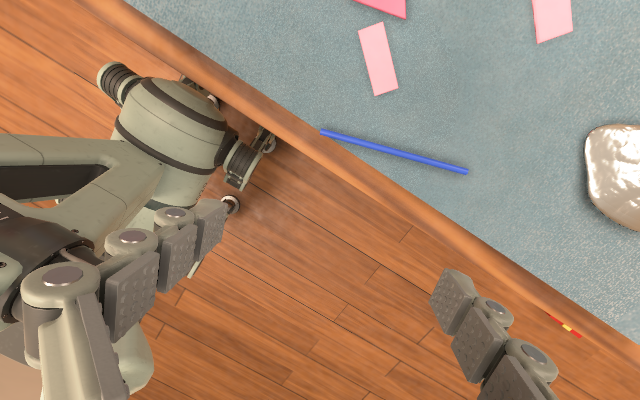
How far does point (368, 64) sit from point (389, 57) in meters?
0.034

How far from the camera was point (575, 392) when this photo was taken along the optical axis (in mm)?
1527

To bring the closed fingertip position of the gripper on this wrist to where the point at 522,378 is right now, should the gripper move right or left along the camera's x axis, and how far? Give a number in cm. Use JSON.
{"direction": "right", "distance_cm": 5.5}

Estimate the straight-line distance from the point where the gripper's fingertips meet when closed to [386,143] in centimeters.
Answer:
37.3

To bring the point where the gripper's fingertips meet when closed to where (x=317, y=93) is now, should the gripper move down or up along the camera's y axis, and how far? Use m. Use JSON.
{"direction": "up", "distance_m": 0.205}

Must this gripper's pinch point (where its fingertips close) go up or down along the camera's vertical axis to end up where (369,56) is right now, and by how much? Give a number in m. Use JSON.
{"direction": "up", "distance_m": 0.254}

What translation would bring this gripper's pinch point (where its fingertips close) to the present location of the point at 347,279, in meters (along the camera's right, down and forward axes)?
(0.132, 0.371, 1.259)

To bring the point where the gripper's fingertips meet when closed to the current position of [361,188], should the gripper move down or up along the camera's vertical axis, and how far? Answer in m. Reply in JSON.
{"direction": "up", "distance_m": 0.050}

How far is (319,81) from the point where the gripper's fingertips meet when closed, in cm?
38.2

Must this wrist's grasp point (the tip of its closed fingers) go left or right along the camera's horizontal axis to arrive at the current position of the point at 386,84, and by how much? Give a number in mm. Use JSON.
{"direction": "right", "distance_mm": 101}

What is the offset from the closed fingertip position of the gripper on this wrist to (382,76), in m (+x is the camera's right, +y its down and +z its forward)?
(0.094, -0.225, 0.300)

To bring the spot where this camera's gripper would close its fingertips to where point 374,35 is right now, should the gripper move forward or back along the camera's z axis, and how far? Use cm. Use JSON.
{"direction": "forward", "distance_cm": 28.4}

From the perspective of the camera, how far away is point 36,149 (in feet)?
1.535

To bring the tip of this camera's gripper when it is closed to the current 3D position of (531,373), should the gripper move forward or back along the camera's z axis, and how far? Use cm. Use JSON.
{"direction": "back", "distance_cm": 6.0}

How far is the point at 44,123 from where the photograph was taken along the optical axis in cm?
126.3

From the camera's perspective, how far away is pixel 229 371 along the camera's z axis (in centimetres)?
163.8

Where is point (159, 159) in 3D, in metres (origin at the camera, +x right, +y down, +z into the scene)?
(-0.382, -0.096, 0.667)

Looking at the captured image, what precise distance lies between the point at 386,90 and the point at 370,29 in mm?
92

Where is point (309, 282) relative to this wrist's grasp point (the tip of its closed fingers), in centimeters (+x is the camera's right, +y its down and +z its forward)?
(-5.9, 39.1, 127.8)

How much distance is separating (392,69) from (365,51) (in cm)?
5.1
